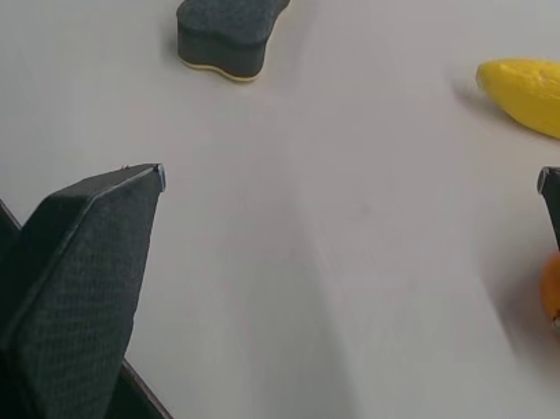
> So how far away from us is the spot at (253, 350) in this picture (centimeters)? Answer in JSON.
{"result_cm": 16.1}
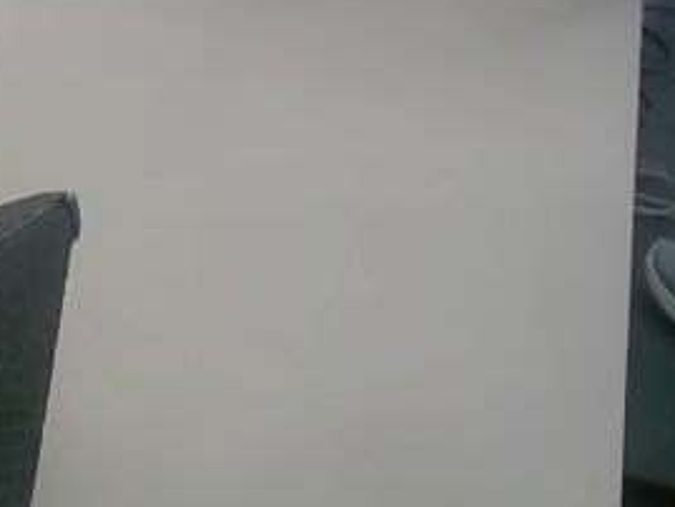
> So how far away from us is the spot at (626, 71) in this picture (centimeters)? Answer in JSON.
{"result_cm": 31.7}
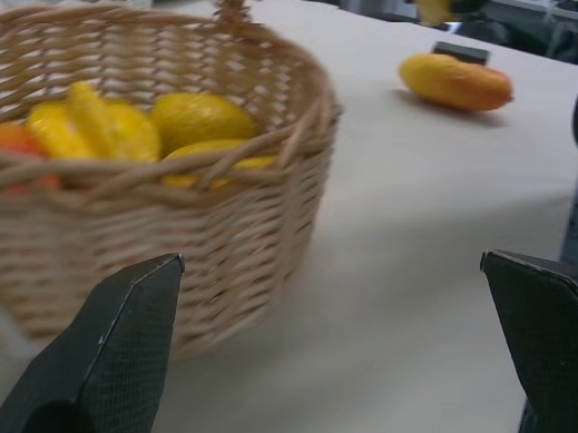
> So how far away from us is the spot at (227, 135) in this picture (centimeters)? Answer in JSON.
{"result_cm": 26.5}
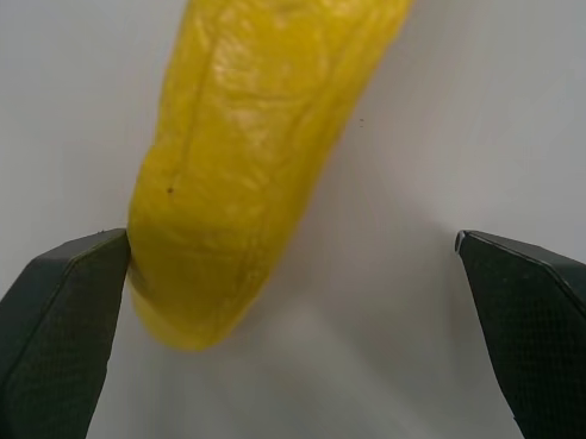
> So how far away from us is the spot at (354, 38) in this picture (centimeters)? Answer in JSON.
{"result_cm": 6.8}
